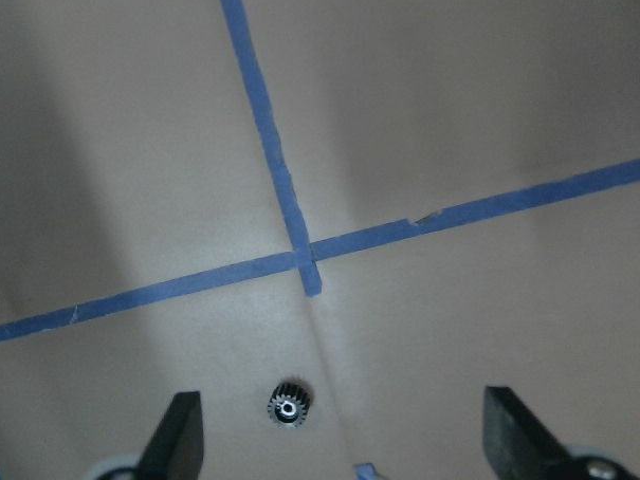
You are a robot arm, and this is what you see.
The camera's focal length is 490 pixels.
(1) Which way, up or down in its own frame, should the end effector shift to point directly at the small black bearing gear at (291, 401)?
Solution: Move the gripper down.
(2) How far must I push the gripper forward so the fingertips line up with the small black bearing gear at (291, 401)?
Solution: Still 3.9 in.
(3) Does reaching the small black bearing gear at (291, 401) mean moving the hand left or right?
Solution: Left, I think.
